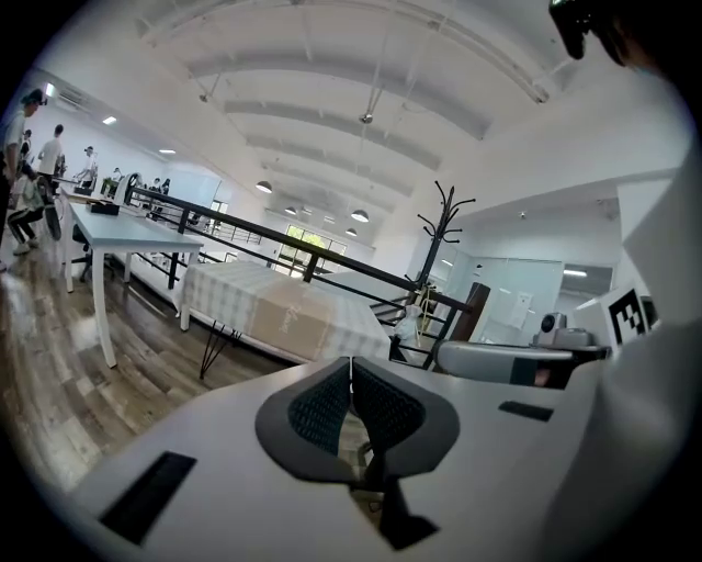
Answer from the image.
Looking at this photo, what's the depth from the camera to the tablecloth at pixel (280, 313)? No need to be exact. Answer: about 0.6 m
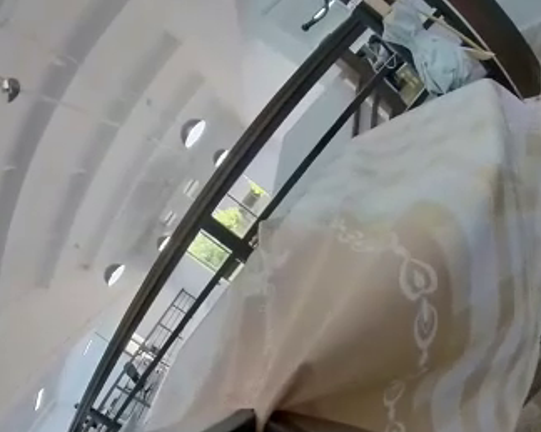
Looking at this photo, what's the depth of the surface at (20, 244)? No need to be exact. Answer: about 3.2 m
